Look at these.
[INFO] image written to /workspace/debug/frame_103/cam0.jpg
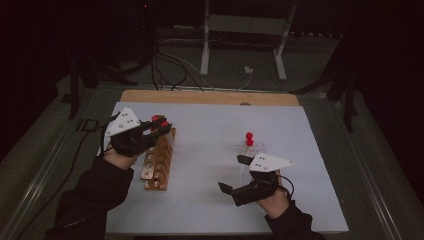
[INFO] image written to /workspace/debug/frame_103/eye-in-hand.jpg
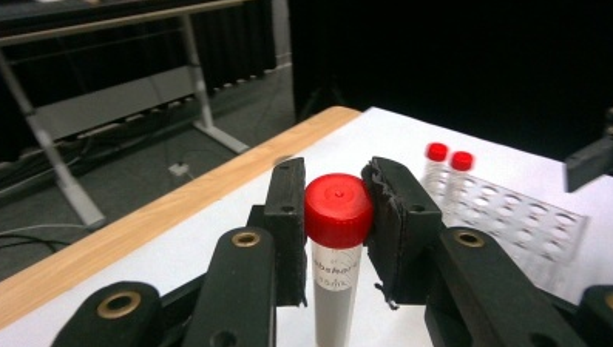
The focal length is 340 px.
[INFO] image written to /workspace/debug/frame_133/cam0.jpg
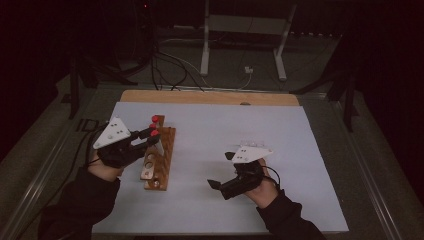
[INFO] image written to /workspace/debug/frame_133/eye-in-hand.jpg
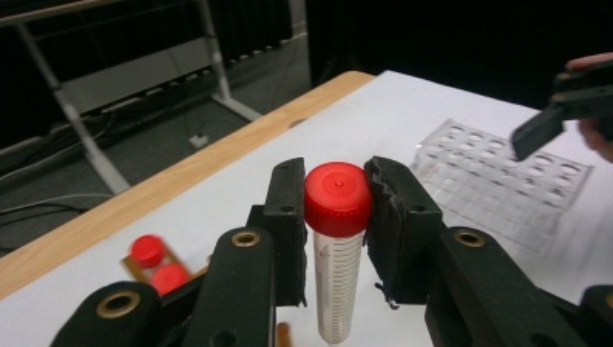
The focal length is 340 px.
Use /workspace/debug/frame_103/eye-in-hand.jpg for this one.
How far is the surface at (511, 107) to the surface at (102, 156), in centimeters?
187.9
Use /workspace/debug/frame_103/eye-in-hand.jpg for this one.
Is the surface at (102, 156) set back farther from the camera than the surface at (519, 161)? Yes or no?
Yes.
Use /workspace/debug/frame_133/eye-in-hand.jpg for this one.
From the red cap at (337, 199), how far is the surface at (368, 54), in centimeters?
155.2
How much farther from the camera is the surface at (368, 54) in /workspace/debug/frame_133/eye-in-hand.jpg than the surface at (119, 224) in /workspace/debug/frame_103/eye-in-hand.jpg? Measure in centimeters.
104.4
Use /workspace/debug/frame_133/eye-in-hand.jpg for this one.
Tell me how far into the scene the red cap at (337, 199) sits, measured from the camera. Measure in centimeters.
8.6
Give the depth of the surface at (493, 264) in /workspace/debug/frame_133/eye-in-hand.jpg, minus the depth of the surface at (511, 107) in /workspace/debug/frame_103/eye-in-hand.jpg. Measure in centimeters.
-91.2
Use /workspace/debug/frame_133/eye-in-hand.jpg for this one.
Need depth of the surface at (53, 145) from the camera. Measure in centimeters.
176.7
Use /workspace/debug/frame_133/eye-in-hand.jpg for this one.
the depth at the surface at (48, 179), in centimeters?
156.8
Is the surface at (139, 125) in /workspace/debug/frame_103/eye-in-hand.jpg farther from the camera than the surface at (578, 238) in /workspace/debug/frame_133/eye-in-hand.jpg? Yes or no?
Yes.
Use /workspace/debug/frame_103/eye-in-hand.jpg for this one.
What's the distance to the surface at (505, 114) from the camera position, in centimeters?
99.6
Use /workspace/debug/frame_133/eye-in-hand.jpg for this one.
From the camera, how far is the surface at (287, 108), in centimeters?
66.1
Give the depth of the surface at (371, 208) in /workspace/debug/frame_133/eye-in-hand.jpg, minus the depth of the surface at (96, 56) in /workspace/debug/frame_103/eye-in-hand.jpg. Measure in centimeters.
-164.9
